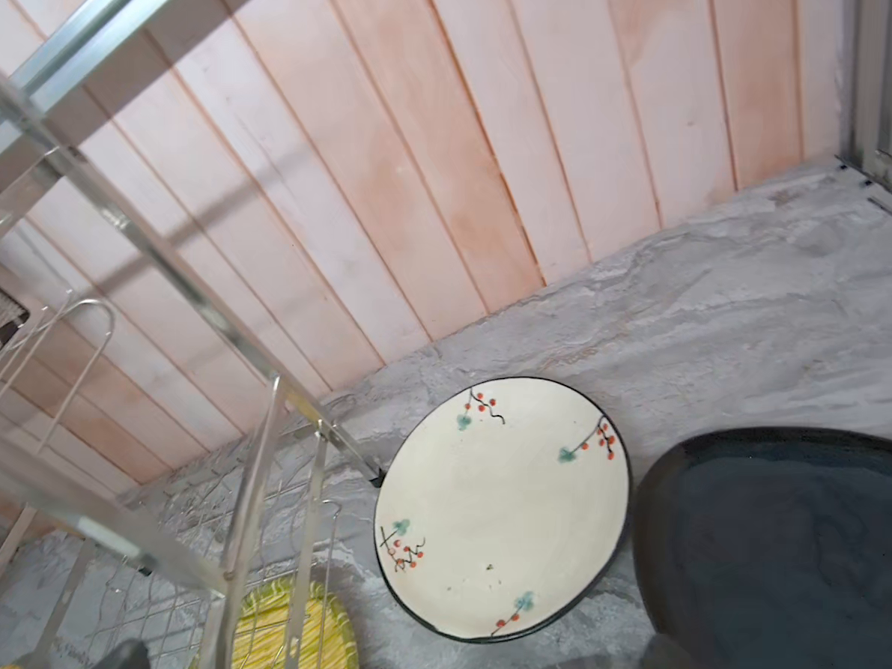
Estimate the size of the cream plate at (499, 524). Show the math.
Physical size: about 19.5 cm
Edge pixels: (413, 615), (589, 401)
Size in pixels = sqrt((589 - 413)^2 + (615 - 401)^2) = 277 px
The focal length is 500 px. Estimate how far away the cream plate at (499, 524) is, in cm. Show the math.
Distance = focal length * physical size / size in pixels = 500 * 19.5 / 277 = 35.2 cm
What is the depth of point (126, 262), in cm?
52.7
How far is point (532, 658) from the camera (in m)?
0.313
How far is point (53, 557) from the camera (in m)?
0.722
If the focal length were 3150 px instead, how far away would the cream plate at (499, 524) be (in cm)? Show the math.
Distance = focal length * physical size / size in pixels = 3150 * 19.5 / 277 = 221.8 cm
